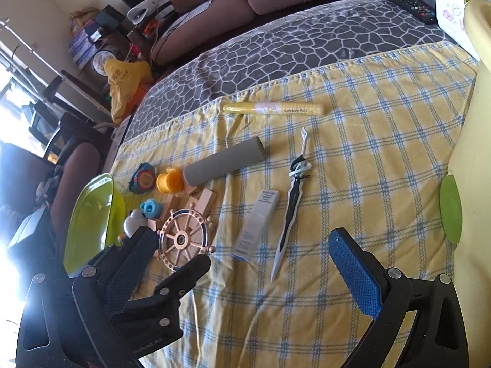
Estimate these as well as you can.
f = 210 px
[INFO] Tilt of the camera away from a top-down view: 38°
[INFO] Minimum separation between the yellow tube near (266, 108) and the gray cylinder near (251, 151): 1.9 in
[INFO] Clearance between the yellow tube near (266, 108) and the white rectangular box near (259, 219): 3.7 in
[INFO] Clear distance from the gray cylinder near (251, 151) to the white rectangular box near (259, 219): 1.3 in
